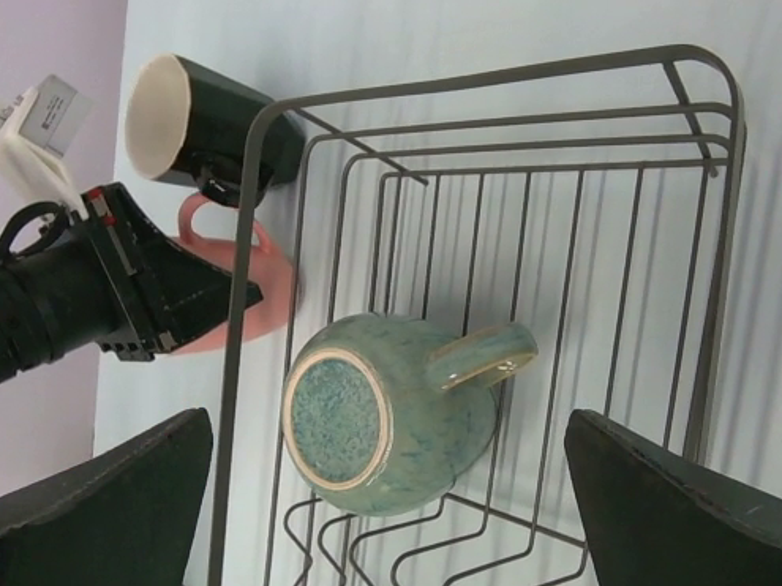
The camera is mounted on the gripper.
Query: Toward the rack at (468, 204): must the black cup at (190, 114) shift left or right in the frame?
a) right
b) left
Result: a
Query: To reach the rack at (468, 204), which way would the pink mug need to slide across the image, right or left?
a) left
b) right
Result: b
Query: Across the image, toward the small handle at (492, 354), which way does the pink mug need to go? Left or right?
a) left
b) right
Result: b
